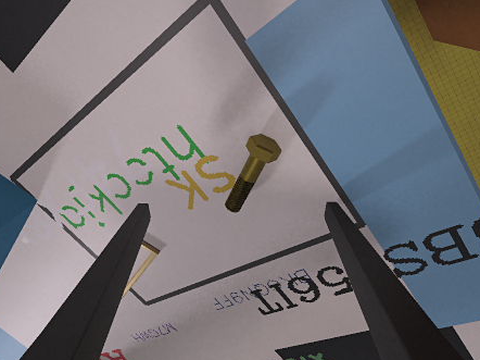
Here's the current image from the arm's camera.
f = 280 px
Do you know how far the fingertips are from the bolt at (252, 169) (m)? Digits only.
0.022
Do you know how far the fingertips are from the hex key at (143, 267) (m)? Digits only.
0.083
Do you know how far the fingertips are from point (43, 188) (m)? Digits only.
0.115
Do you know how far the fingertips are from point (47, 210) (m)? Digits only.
0.121
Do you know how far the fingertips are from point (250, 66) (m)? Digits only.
0.062
